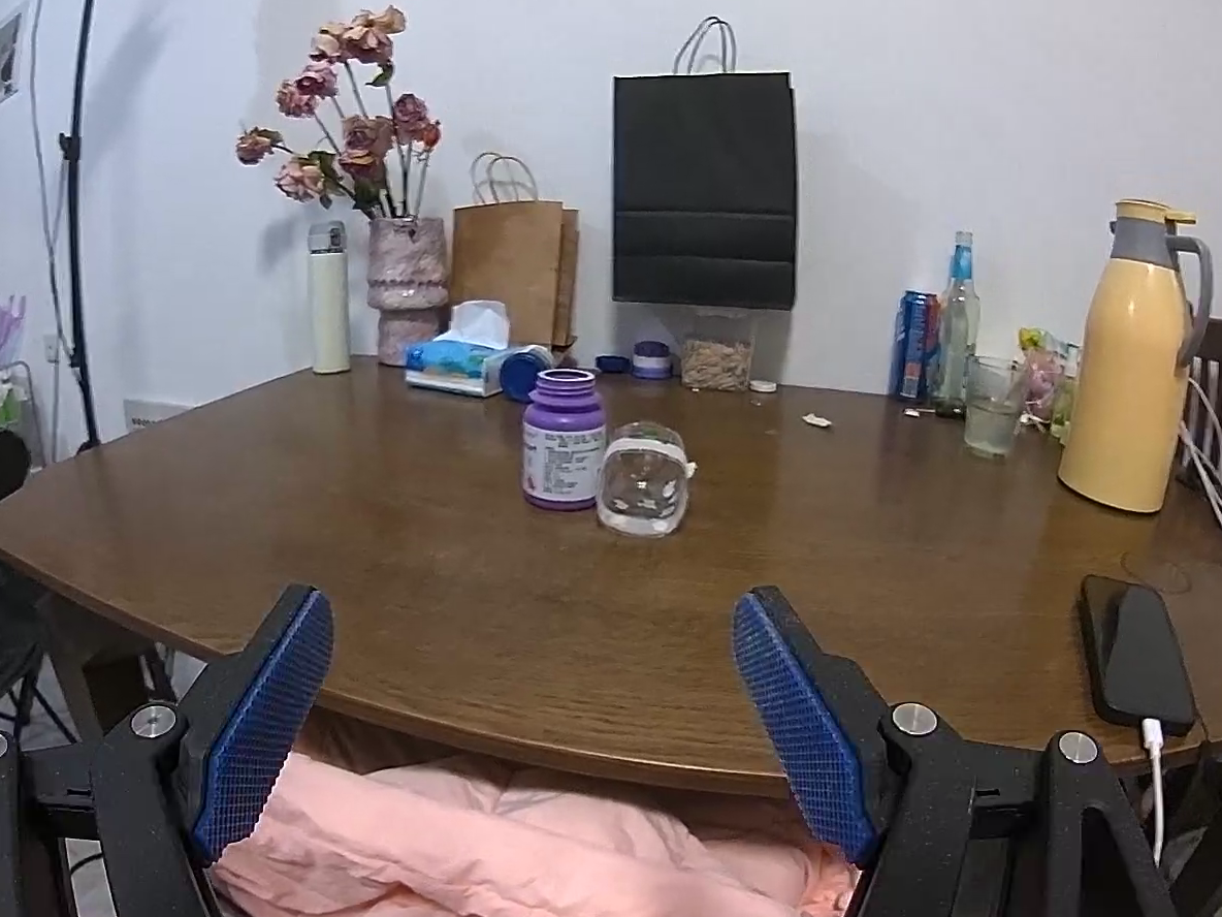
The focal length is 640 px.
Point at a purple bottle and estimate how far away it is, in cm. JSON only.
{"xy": [564, 442], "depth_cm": 46.5}
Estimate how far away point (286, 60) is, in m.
1.031
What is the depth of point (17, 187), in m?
1.370
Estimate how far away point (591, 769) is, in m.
0.239
